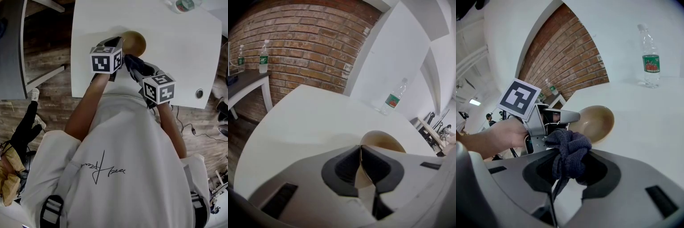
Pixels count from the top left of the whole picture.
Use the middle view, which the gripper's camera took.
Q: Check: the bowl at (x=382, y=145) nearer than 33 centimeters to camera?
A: yes
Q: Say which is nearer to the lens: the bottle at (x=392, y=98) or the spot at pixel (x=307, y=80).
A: the bottle at (x=392, y=98)
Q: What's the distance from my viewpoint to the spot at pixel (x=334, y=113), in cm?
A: About 21.6 centimeters.
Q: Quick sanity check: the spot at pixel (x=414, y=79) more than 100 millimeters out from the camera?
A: yes
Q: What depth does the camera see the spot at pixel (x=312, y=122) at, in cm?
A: About 16.5 centimeters from the camera.
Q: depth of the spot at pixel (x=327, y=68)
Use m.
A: Somewhere near 0.415 meters.
